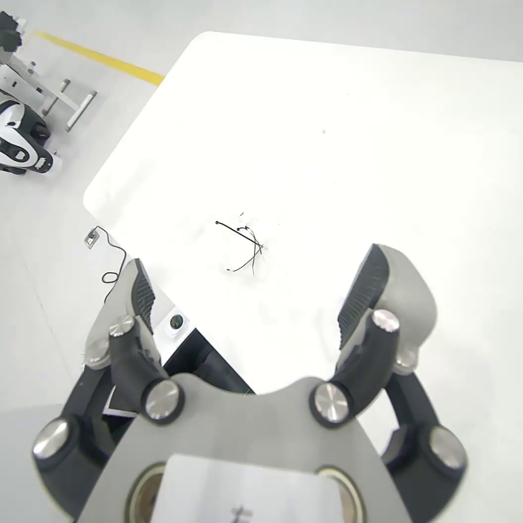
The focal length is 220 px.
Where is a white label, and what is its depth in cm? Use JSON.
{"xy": [200, 489], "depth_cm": 4.3}
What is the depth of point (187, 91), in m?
0.57
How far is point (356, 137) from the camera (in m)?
0.36
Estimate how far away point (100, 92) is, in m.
2.15
